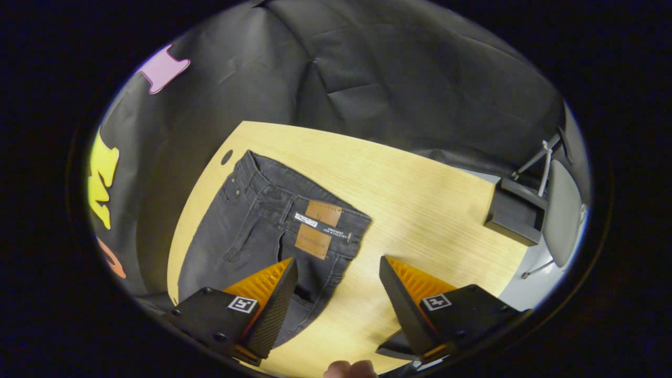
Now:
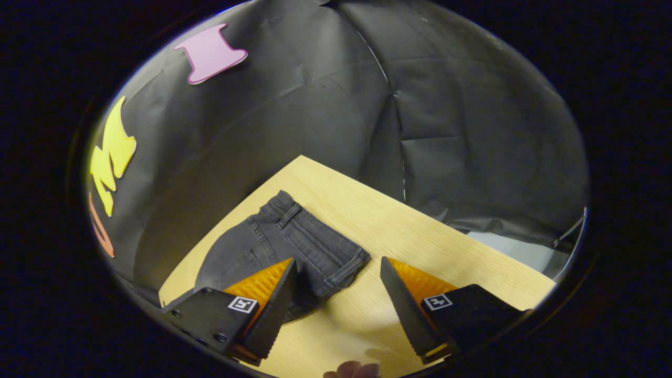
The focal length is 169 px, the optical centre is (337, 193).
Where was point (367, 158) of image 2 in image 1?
[297, 112]
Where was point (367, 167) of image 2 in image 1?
[299, 119]
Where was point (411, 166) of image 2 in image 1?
[339, 113]
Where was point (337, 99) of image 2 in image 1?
[264, 74]
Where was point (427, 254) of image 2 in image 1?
[308, 148]
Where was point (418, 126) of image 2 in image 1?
[337, 80]
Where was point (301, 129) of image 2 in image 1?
[240, 103]
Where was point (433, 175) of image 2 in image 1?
[361, 118]
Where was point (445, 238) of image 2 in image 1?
[319, 138]
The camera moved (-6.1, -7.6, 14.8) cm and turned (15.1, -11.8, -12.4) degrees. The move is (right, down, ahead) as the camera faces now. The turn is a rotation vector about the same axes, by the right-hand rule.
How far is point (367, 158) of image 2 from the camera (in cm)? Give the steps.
Same point in image 1: (297, 112)
Lens distortion: too large to triangulate
Depth by eye ≈ 49.8 cm
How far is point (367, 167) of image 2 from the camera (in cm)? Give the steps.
Same point in image 1: (299, 119)
Lens distortion: too large to triangulate
Depth by eye ≈ 51.7 cm
